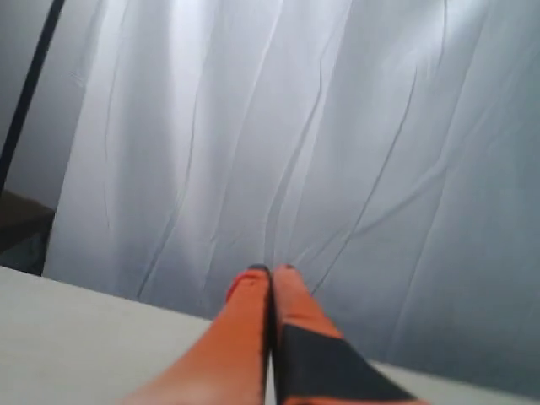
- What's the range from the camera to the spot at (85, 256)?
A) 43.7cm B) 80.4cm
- B)
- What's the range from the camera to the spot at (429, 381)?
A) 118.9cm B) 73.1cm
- B)
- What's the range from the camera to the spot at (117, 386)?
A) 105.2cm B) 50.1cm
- B)
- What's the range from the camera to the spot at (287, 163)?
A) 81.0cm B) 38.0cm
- A)
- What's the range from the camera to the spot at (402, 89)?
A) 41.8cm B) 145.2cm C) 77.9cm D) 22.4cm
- C)
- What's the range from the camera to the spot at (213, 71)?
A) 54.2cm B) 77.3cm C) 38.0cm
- B)
